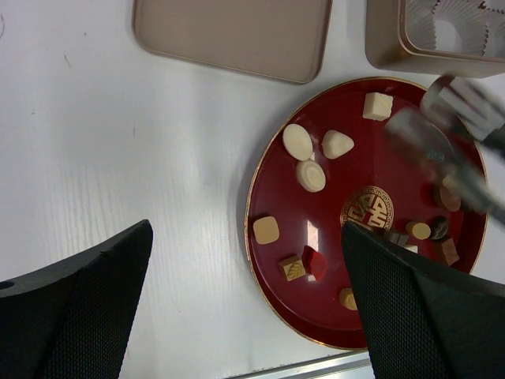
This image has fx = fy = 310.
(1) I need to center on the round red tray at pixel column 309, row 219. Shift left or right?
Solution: To center on the round red tray at pixel column 309, row 219, the arm must translate right.
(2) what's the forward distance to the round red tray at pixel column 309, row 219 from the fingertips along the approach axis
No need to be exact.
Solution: To be level with the round red tray at pixel column 309, row 219, the gripper must still advance 4 in.
